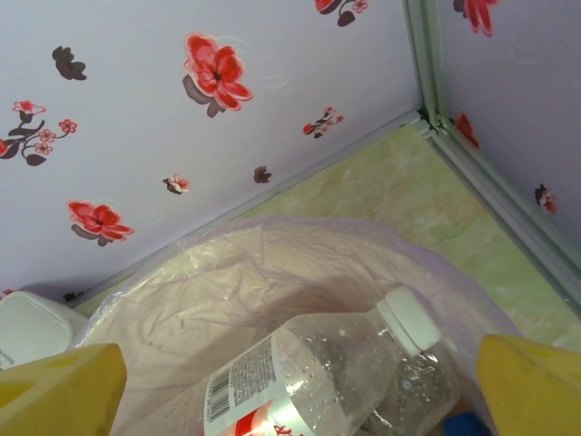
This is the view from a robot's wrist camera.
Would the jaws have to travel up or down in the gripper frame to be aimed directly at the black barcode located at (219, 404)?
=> down
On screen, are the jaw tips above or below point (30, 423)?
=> Above
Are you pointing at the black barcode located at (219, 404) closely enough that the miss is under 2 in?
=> No
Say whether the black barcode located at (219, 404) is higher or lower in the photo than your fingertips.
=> Lower
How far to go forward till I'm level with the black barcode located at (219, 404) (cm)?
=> 5.3
